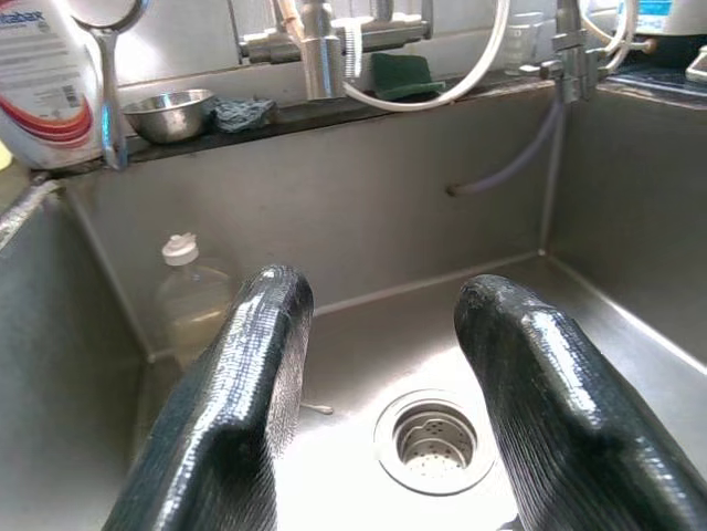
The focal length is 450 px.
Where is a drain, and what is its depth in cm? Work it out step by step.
Pixel: (433, 453)
Endpoints: (392, 403), (470, 486)
Span in the image = √((470 - 392)² + (486 - 403)²) = 114 px
True span ≈ 10.3 cm
Depth = focal length × true span / span in the image = 450 × 10.3 / 114 = 40.7 cm
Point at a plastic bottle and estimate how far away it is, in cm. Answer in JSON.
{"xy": [50, 129], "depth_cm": 36.6}
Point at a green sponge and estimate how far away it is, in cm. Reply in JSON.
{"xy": [401, 76], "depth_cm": 47.5}
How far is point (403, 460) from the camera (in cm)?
40.2
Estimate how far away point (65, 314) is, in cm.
33.4
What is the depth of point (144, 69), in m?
0.410
